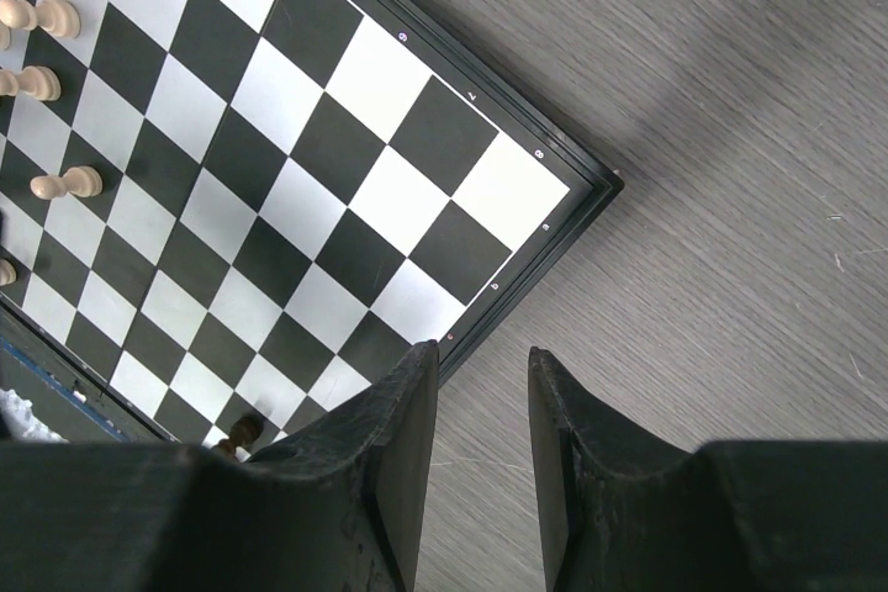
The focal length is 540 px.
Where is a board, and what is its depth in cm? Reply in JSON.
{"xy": [347, 197], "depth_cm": 24.1}
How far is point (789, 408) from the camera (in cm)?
23.9
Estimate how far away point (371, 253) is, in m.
0.248
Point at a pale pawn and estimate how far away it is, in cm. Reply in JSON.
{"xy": [82, 181], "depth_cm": 27.2}
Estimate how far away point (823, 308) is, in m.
0.220
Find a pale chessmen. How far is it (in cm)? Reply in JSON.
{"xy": [35, 80], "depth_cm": 25.6}
